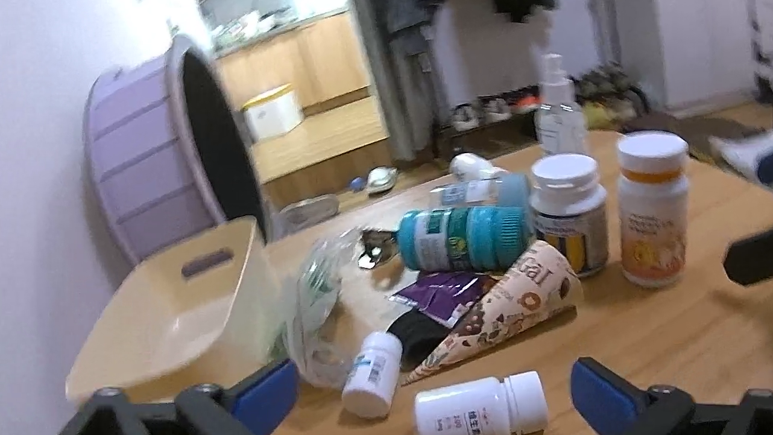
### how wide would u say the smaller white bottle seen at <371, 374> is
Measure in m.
0.027 m

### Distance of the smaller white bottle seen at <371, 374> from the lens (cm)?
23.4 cm

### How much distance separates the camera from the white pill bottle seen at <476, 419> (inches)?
7.6 in

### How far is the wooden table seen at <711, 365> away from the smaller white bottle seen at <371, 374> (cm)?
18.6 cm

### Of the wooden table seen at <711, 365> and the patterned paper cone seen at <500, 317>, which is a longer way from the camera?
the patterned paper cone

